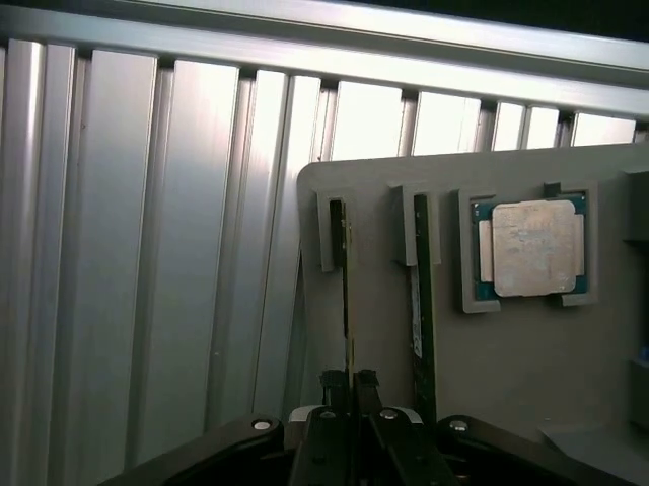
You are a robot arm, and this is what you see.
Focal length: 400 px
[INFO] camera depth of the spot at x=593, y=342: 19.8 cm.
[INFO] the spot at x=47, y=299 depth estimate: 20.0 cm.
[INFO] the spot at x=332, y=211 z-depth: 17.0 cm.
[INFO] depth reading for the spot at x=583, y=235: 18.1 cm.
